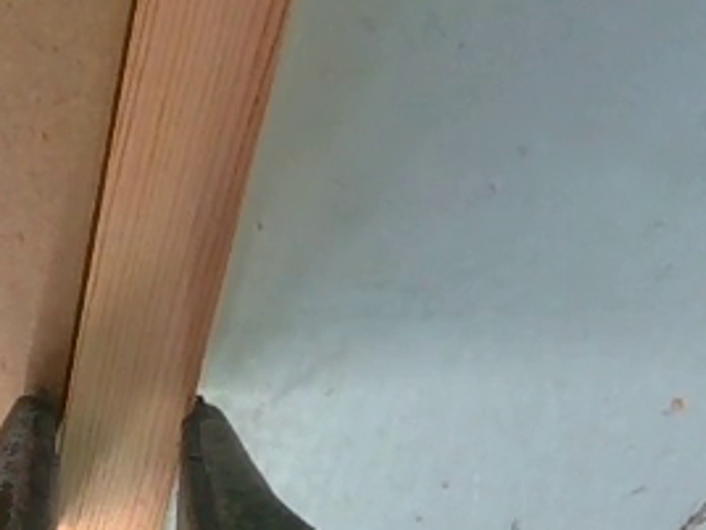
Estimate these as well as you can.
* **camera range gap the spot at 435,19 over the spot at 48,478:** 2.5 cm.
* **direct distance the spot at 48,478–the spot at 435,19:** 6.8 cm.
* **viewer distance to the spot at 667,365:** 15.9 cm.
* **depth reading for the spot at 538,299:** 15.3 cm.
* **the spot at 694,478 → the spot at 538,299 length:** 3.8 cm.
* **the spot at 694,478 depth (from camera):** 16.9 cm.
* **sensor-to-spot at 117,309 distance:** 14.4 cm.
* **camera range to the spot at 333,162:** 14.3 cm.
